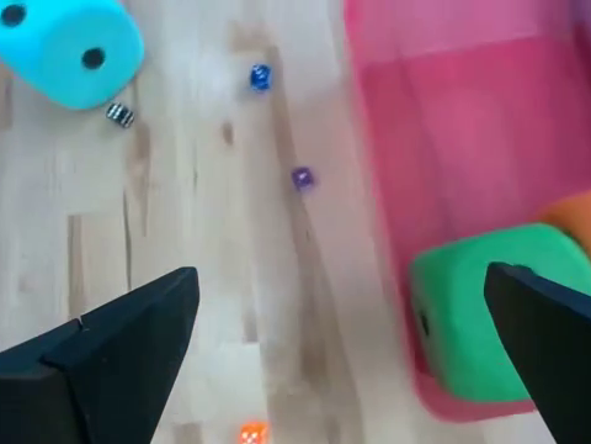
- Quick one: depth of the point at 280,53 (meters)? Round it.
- 0.32 m or so.
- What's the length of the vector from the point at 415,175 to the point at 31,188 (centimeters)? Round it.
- roughly 29 cm
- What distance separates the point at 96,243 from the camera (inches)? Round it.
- Roughly 12 in from the viewpoint.
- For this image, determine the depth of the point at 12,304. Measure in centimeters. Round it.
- About 29 cm from the camera.
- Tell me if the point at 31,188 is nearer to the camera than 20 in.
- Yes
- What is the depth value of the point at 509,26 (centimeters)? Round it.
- I'd say 30 cm.
